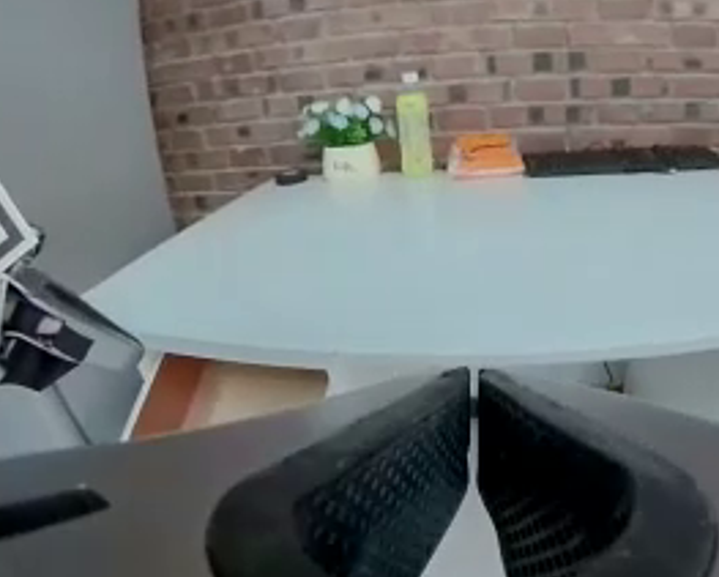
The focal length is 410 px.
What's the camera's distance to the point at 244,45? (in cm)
Approx. 89.0 centimetres.
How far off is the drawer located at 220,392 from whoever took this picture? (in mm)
Approx. 696 millimetres.
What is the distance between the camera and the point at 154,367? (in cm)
Approx. 62.1 centimetres.
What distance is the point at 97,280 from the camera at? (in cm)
Approx. 90.0 centimetres.
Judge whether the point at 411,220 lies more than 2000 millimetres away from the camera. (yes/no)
No.
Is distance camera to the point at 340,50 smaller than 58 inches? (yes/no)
Yes.
